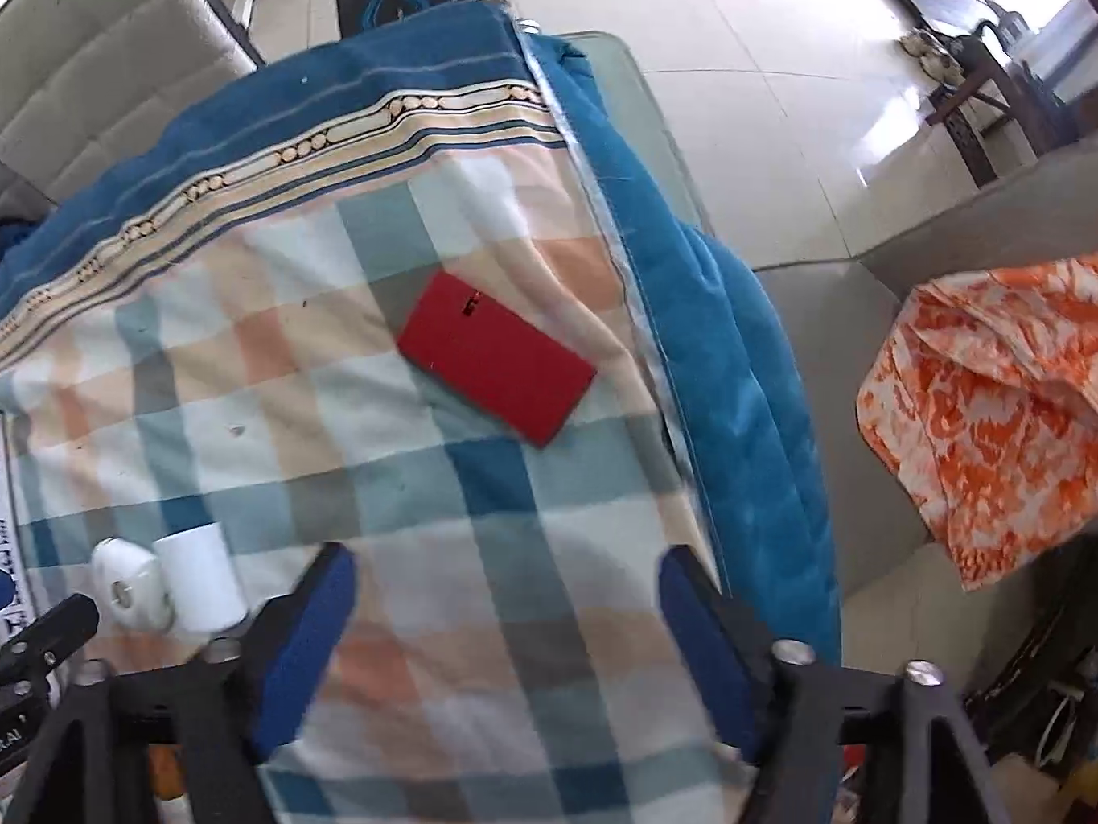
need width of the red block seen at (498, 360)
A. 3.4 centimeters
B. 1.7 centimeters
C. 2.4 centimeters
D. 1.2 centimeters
A
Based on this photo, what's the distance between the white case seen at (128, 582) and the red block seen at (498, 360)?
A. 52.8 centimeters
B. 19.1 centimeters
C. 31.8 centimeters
B
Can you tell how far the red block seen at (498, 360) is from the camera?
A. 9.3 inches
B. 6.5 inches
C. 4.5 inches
B
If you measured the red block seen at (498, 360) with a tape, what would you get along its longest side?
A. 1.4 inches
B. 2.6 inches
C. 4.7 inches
B
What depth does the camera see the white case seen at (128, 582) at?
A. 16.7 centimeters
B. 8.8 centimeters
A
